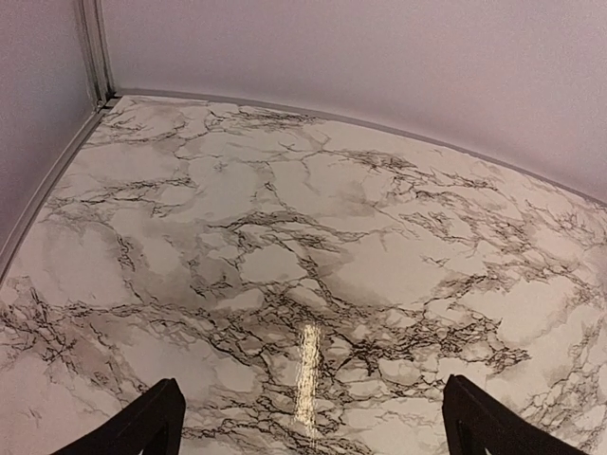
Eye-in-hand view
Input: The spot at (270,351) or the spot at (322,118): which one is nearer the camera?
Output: spot at (270,351)
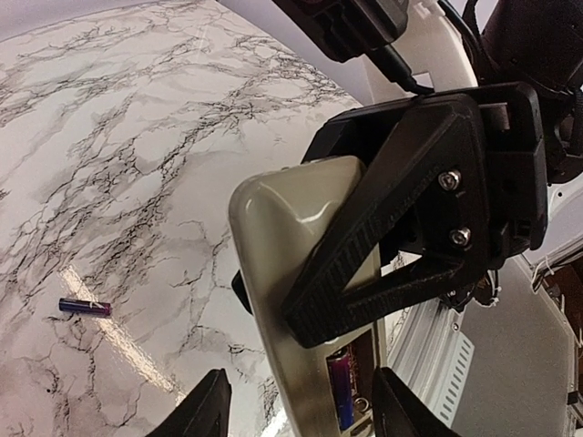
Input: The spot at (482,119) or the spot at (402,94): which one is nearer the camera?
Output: spot at (482,119)
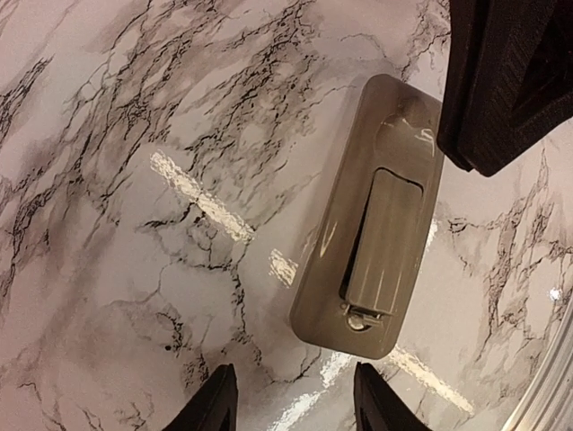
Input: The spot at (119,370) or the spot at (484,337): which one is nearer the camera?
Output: spot at (119,370)
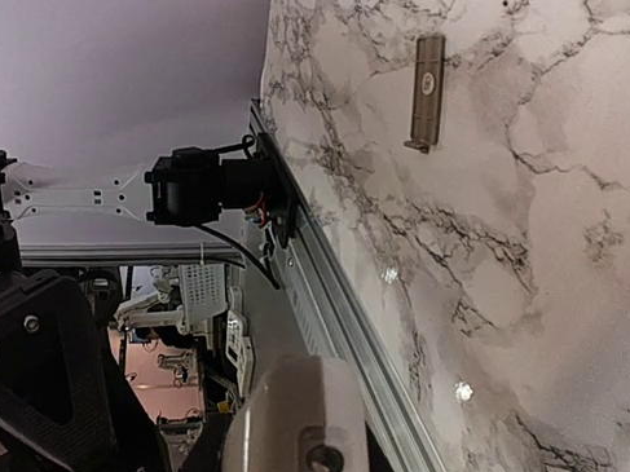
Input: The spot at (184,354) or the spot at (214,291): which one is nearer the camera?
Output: spot at (214,291)
